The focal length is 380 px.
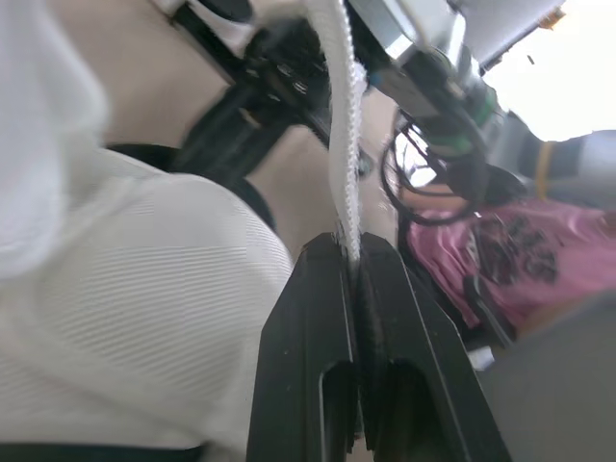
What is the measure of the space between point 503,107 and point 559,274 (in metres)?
0.744

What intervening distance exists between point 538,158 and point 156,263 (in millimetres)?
318

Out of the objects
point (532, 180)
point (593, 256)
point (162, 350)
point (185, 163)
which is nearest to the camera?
point (162, 350)

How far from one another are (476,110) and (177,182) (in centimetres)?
25.4

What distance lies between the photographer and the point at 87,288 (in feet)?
0.301

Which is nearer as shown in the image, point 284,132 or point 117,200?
point 117,200

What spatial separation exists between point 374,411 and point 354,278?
0.97 inches

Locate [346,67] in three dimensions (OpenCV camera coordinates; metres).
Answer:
(0.007, -0.029, 0.068)

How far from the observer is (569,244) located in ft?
2.928

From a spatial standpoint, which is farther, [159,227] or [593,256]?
[593,256]

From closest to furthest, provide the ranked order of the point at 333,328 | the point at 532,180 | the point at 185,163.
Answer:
the point at 333,328 → the point at 185,163 → the point at 532,180

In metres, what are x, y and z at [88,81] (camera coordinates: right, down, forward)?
(-0.067, -0.044, 0.112)

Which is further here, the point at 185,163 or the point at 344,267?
the point at 185,163

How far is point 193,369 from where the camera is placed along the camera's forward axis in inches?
3.62

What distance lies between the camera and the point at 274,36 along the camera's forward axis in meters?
0.167

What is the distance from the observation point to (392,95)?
0.683 ft

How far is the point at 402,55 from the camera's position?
0.480 ft

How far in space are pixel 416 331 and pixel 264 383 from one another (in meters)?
0.025

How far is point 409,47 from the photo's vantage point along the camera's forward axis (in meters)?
0.147

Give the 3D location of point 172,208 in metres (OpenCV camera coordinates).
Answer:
(-0.043, -0.007, 0.118)

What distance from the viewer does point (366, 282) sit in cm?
7.0

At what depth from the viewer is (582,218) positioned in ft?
2.933

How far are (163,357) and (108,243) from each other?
0.035 meters
